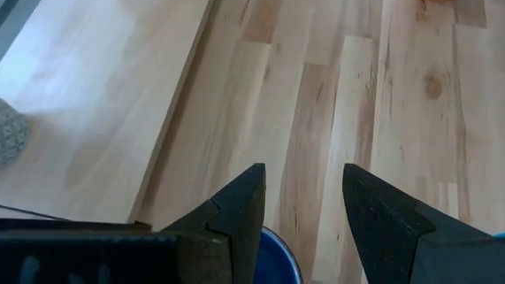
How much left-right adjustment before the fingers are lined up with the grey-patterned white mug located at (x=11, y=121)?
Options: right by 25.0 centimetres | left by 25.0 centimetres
left by 25.0 centimetres
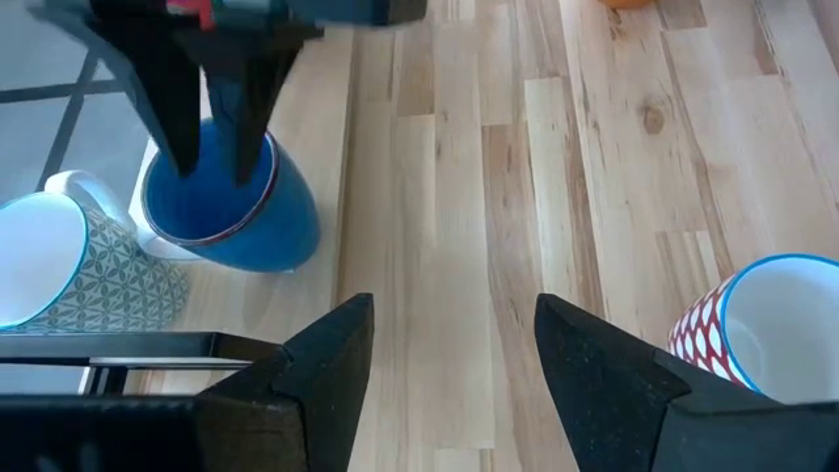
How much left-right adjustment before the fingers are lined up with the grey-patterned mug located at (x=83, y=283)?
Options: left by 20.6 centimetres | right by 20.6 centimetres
left by 20.6 centimetres
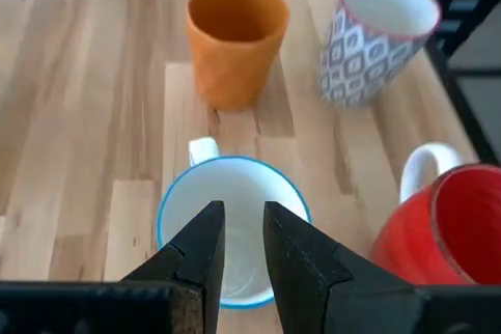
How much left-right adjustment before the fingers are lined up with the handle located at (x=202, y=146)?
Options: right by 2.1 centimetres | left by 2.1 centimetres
left by 2.1 centimetres
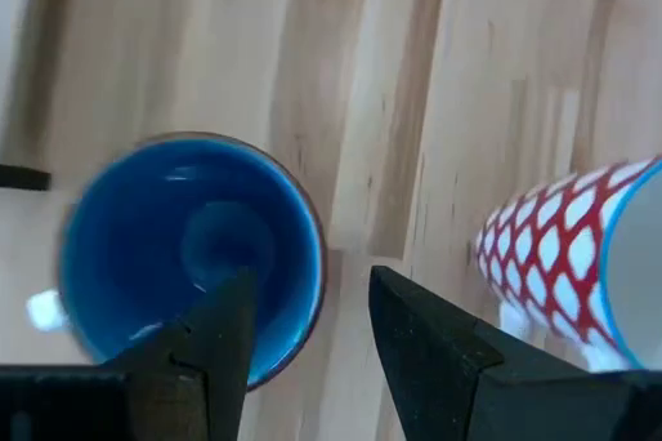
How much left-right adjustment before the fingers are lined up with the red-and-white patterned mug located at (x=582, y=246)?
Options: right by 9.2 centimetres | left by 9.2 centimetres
right by 9.2 centimetres
